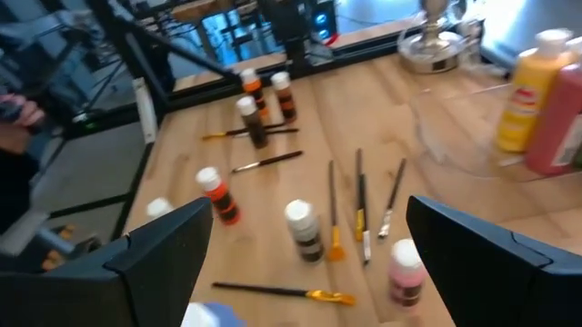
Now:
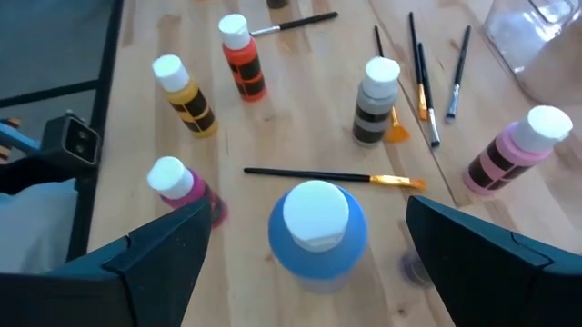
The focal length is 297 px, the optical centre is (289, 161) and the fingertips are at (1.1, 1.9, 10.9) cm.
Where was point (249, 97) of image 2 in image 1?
[227, 221]
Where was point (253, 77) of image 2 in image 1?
[227, 208]
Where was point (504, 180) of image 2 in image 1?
[409, 298]
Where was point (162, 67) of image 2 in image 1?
[152, 208]
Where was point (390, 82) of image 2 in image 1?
[304, 218]
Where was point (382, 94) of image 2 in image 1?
[301, 227]
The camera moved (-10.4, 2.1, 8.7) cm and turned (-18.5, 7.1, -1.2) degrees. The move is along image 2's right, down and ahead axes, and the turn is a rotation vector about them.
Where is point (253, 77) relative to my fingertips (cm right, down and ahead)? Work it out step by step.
Same point in image 1: (227, 208)
Lens distortion: small
Corrected for the turn = (227, 208) rotated by (18.5, -7.1, 1.2) degrees = (187, 109)
Shift in x = 187 - 253 = -66 px
Pixels from centre = 187 - 289 = -102 px
Depth = (focal length × move right - pixels from centre × move ahead) / shift = (297 × (-10.4) - (-102) × 8.7) / (-66) = (-3088.8 - (-887.4)) / (-66) = -2201.4 / (-66) = 33.4 cm
Right of the camera = (x - centre x) × depth / focal length = (253 - 289) × 33.4 / 297 = -4.0 cm
Down from the camera = (y - centre y) × depth / focal length = (77 - 161) × 33.4 / 297 = -9.4 cm
Offset = (right, down, depth) - fingertips = (-4.0, -9.4, 33.4) - (1.1, 1.9, 10.9) = (-5.1, -11.3, 22.5) cm
If I closed now, would that point be between the fingertips? no
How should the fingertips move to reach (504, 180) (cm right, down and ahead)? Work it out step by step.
Same point in image 1: (409, 298)
Lens distortion: small
Corrected for the turn = (409, 298) rotated by (18.5, -7.1, 1.2) degrees = (358, 192)
Shift in x = 358 - 504 = -146 px
Pixels from centre = 358 - 289 = 69 px
Depth = (focal length × move right - pixels from centre × move ahead) / shift = (297 × (-10.4) - 69 × 8.7) / (-146) = (-3088.8 - 600.3) / (-146) = -3689.1 / (-146) = 25.3 cm
Right of the camera ≈ 18.6 cm
Down from the camera ≈ 1.6 cm
Offset = (right, down, depth) - fingertips = (18.6, 1.6, 25.3) - (1.1, 1.9, 10.9) = (17.5, -0.3, 14.4) cm
If I closed now, would that point be between the fingertips? no
